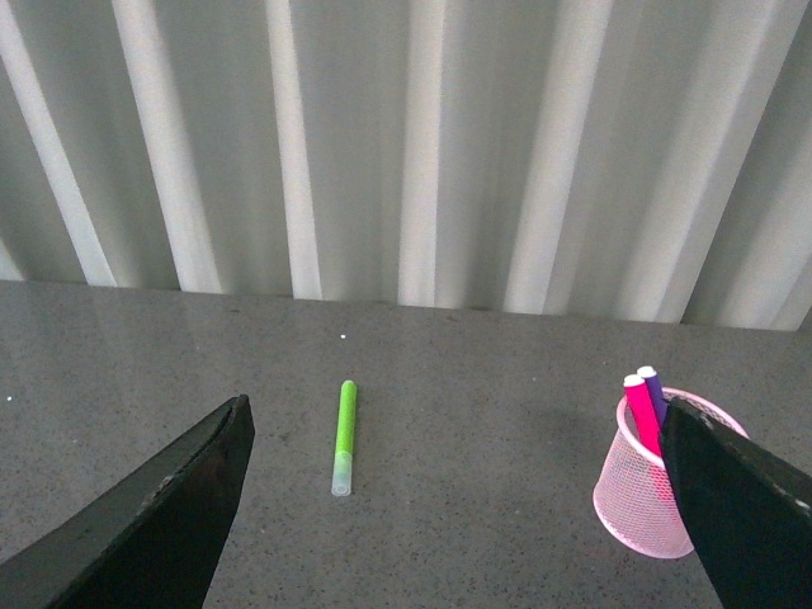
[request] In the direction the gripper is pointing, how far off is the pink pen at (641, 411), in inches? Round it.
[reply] 8
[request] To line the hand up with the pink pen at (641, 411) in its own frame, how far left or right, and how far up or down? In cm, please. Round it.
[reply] right 16, down 18
